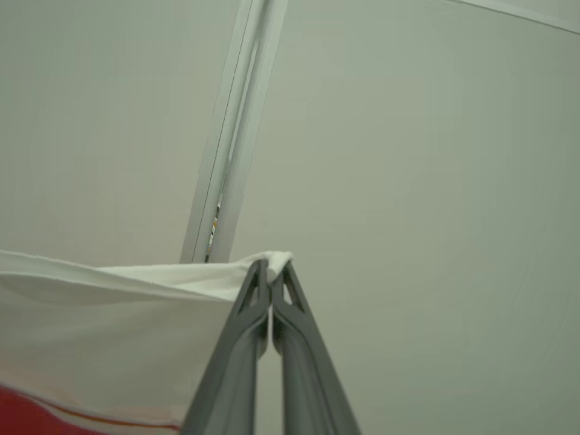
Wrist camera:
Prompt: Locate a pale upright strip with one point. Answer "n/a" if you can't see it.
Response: x=228, y=132

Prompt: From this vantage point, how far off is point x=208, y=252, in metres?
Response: Approximately 0.471 meters.

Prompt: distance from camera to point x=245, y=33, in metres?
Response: Approximately 0.518 meters.

